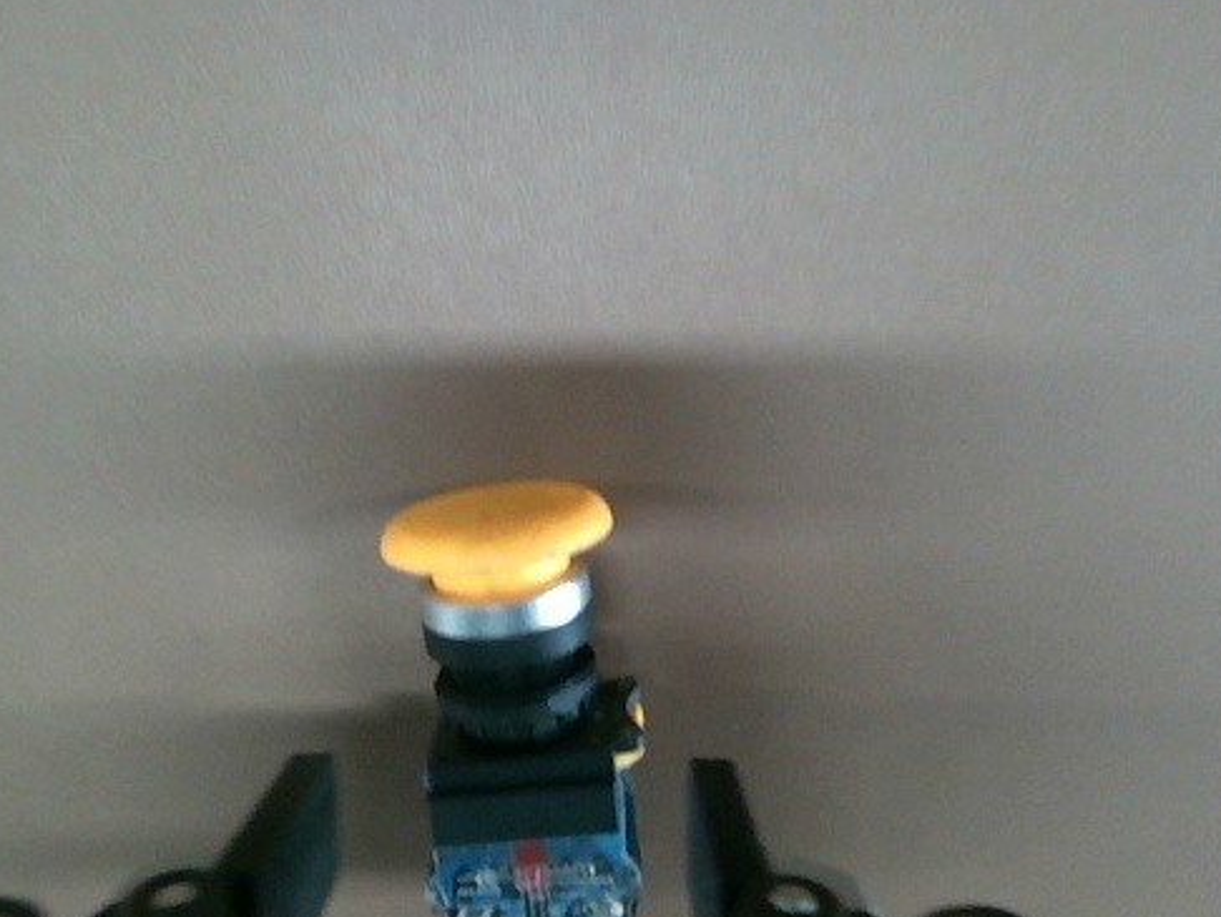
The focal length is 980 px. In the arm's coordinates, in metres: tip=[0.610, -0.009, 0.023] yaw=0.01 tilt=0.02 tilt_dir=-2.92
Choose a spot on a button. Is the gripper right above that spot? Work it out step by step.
Button: pixel (513, 689)
Going straight down, the gripper lands at: (517, 810)
Offset right in the image: about -0.001 m
Offset up in the image: about 0.021 m
Image right, in the arm's axes = (cos(yaw), sin(yaw)) = (cos(0.01), sin(0.01)) = (1.000, 0.010)
Image up, in the arm's axes = (-sin(yaw), cos(yaw)) = (-0.010, 1.000)
Move = offset right * image right + offset up * image up = -0.001 * (1.000, 0.010) + 0.021 * (-0.010, 1.000) = (-0.001, 0.021) m
Target = tip + move = (0.610, -0.009) + (-0.001, 0.021) = (0.609, 0.012) m
Distance to move = sqrt((-0.001)^2 + 0.021^2) = 0.021 m
Lined up (within 0.02 m)? 0.021 >= 0.02, so no
